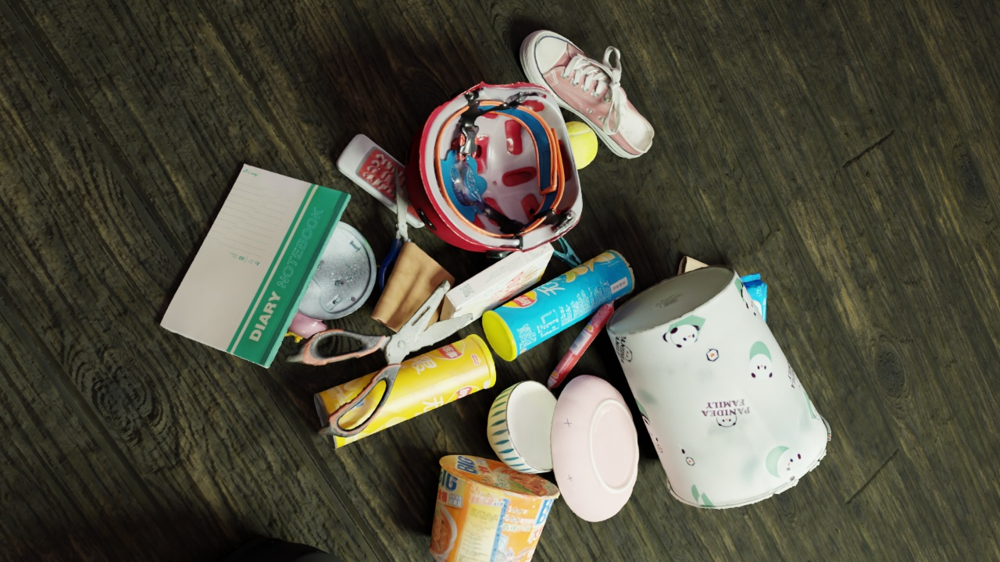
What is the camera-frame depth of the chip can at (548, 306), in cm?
96.8
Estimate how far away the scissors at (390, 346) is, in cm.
81.4
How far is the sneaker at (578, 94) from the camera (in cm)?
100.3
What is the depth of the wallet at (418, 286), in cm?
88.1
